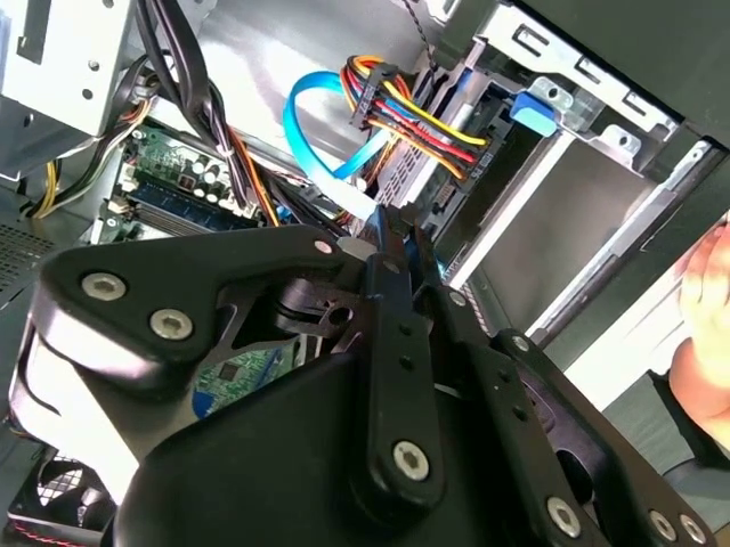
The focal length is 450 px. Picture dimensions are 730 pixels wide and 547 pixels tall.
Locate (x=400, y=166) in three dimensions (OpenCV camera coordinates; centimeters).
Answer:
(1.9, -5.2, 22.4)

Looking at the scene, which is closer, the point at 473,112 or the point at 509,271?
the point at 473,112

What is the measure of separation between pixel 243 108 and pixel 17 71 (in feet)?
0.572

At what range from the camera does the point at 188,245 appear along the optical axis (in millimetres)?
89

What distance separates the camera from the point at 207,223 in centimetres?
31.0

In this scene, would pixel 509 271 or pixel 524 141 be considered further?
pixel 509 271

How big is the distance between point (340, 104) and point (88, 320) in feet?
0.909

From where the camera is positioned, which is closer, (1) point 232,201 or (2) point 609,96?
(2) point 609,96

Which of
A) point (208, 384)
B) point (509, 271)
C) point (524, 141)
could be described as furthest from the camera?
point (208, 384)

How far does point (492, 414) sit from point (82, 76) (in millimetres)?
160

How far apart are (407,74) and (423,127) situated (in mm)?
147

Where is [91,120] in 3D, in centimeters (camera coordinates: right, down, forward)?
(-9.4, -5.2, 15.4)

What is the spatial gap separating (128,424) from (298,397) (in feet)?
0.083

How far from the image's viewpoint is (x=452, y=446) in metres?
0.080

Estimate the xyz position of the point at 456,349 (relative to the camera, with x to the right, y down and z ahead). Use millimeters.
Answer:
(21, 18, 103)

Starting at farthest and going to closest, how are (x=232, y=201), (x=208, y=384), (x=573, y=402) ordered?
(x=208, y=384) → (x=232, y=201) → (x=573, y=402)

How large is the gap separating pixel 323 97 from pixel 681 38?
216 mm

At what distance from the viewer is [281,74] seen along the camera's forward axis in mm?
300

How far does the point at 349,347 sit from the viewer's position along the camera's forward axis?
0.098 metres

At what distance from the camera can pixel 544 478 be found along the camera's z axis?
7.1 centimetres

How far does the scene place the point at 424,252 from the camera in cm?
14.5

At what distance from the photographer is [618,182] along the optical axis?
0.216 meters

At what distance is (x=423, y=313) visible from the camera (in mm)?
126
